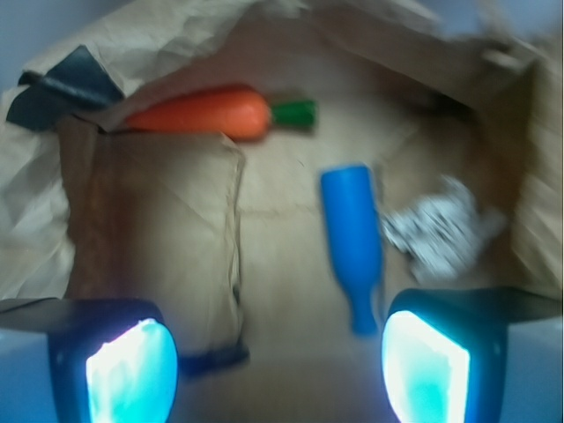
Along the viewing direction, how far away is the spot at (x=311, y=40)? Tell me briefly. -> Maybe 160 mm.
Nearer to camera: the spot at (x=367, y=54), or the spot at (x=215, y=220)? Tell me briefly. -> The spot at (x=367, y=54), it seems.
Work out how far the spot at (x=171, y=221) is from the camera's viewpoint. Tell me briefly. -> Close to 193 mm.
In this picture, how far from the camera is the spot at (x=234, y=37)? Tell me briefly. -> Roughly 158 mm from the viewpoint.
